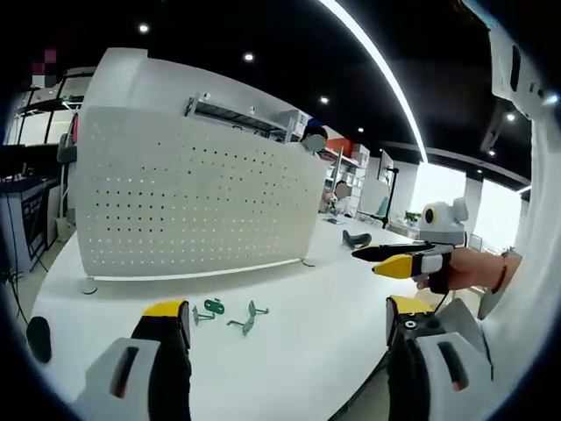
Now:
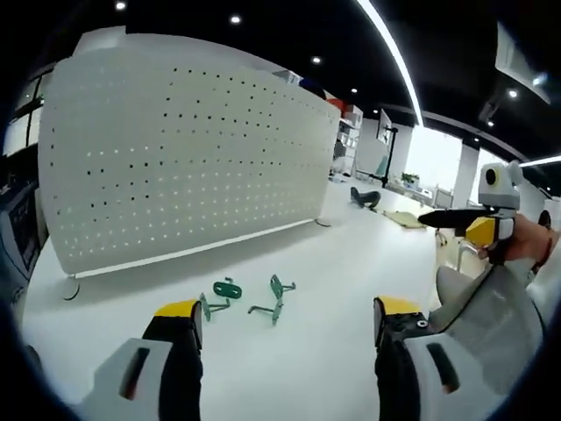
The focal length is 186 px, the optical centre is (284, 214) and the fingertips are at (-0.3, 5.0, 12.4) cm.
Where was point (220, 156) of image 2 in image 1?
[220, 195]
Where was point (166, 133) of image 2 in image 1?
[175, 172]
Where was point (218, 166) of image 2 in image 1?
[218, 203]
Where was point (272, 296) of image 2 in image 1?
[248, 316]
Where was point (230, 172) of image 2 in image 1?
[227, 209]
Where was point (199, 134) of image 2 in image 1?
[202, 176]
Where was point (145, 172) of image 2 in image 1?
[157, 201]
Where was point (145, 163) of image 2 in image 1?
[156, 194]
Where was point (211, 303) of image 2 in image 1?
[200, 313]
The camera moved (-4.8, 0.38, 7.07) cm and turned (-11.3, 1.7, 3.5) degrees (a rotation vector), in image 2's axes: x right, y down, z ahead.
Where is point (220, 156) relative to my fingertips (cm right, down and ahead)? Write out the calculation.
Match in image 1: (220, 195)
Lens distortion: too large to triangulate
Estimated depth ~ 30.8 cm
Right of the camera ~ -11.5 cm
Down from the camera ~ -10.4 cm
From the fingertips = (right, down, depth) - fingertips = (-11.5, -10.4, 30.8) - (-0.3, 5.0, 12.4) = (-11.2, -15.4, 18.4) cm
If I closed now, would that point be between the fingertips? no
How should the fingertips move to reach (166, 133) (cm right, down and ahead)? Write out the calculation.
Match in image 1: (175, 172)
Lens distortion: too large to triangulate
Estimated depth ~ 22.4 cm
Right of the camera ~ -18.1 cm
Down from the camera ~ -12.4 cm
From the fingertips = (right, down, depth) - fingertips = (-18.1, -12.4, 22.4) - (-0.3, 5.0, 12.4) = (-17.8, -17.4, 10.0) cm
If I closed now, would that point be between the fingertips? no
